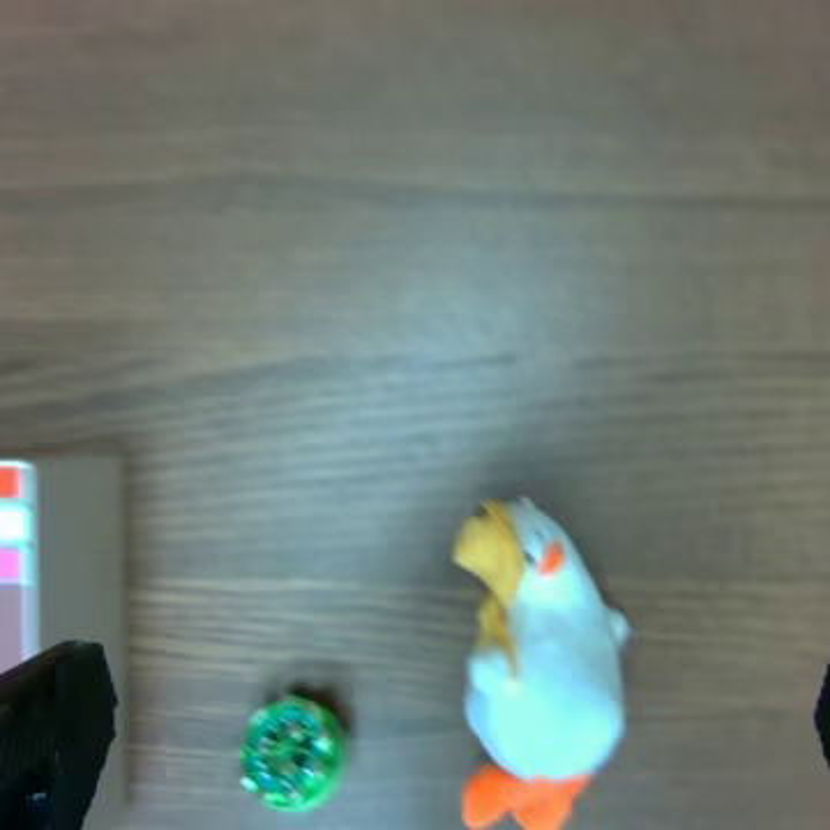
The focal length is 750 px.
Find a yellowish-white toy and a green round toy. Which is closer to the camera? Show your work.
Yellowish-white toy: pixel (545, 690), depth ≈ 32.8 cm
Green round toy: pixel (293, 750), depth ≈ 36.3 cm
Depths: 32.8 < 36.3
Closer to the camera: yellowish-white toy
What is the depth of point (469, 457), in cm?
39.9
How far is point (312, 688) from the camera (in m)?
0.396
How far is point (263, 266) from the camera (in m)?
0.403
